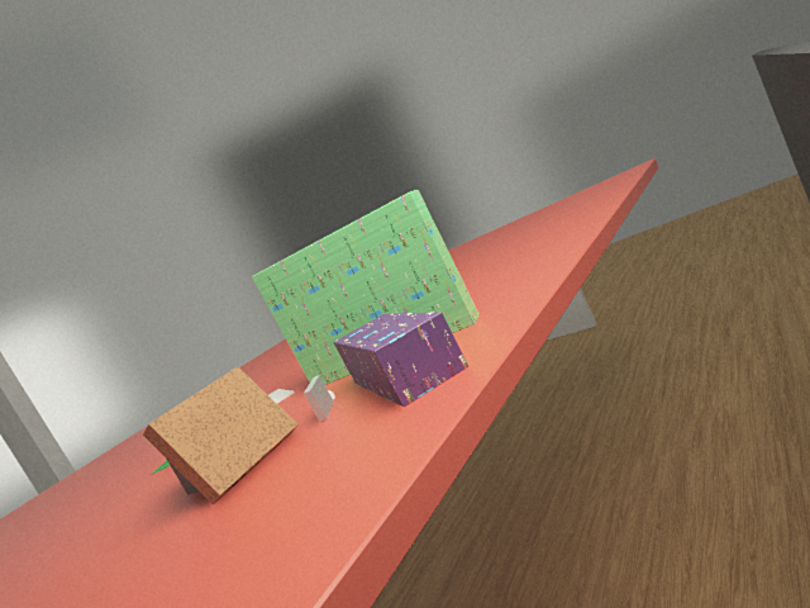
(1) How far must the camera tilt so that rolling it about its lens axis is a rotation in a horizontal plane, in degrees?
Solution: 83°
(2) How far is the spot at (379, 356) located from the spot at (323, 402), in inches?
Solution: 5.7 inches
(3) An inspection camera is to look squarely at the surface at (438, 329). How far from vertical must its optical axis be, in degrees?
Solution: 90°
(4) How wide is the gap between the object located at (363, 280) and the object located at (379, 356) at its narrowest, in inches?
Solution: 0.3 inches
